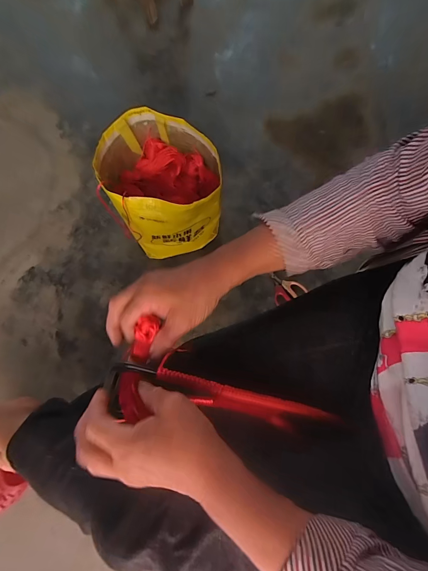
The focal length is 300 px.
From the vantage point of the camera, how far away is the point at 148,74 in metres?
0.975

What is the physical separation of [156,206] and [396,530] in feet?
1.838

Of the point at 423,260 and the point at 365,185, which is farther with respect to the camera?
the point at 365,185

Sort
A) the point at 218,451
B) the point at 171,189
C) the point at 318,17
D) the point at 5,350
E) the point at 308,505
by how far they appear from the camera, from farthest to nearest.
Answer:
1. the point at 318,17
2. the point at 5,350
3. the point at 171,189
4. the point at 308,505
5. the point at 218,451

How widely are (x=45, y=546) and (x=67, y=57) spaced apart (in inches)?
53.94

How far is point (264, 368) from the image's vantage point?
14.75 inches

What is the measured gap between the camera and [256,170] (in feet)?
2.772

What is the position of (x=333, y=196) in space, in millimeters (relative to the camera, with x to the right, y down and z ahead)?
(130, -97, 329)

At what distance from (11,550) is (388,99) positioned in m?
1.442

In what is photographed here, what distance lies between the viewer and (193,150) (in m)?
0.695

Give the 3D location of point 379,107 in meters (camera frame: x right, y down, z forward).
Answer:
(0.474, -0.507, 0.868)

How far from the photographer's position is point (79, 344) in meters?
0.739

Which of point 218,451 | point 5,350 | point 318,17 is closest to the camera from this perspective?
point 218,451

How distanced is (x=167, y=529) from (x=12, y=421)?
1.362 feet

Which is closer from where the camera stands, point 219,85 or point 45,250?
point 45,250

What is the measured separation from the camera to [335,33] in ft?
2.893

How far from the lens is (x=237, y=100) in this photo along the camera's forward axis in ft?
3.158

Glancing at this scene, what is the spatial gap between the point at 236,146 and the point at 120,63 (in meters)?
0.491

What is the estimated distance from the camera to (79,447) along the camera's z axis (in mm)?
279

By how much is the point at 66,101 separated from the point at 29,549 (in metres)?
1.333

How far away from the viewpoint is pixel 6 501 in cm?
62.6

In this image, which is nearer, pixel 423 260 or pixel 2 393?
pixel 423 260

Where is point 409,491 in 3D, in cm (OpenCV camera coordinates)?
(17.5, 18.4, 27.2)
